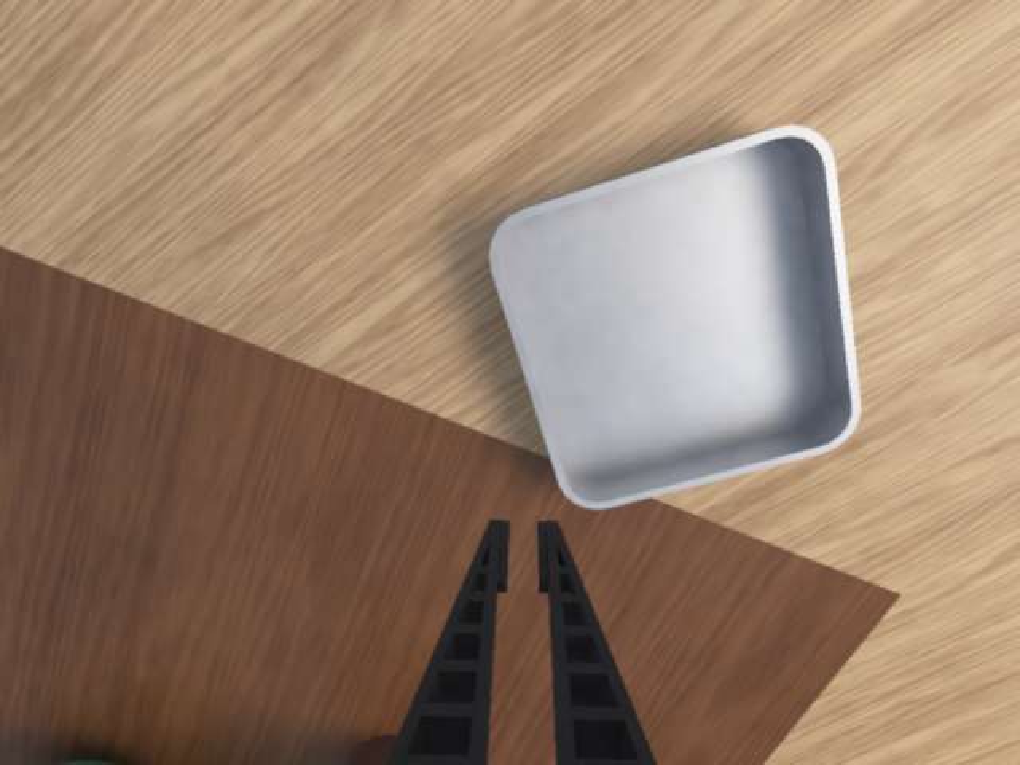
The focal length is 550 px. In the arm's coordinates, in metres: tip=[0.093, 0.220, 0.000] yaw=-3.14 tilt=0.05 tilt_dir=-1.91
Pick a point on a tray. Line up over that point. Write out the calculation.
Tray: at (686, 317)
Where the gripper would land: (521, 403)
Offset right in the picture ≈ 0.067 m
Offset up in the picture ≈ 0.040 m
Picture right, in the arm's axes = (cos(yaw), sin(yaw)) = (cos(-3.14), sin(-3.14)) = (-1.000, -0.002)
Picture up, in the arm's axes = (-sin(yaw), cos(yaw)) = (0.002, -1.000)
Move = offset right · picture right + offset up · picture up = 0.067 · (-1.000, -0.002) + 0.040 · (0.002, -1.000) = (-0.067, -0.040) m
Goal = tip + move = (0.093, 0.220) + (-0.067, -0.040) = (0.026, 0.180) m
Distance to move = √((-0.067)² + (-0.040)²) = 0.078 m
Lined up before moving (within 0.02 m)? 0.078 ≥ 0.02, so no
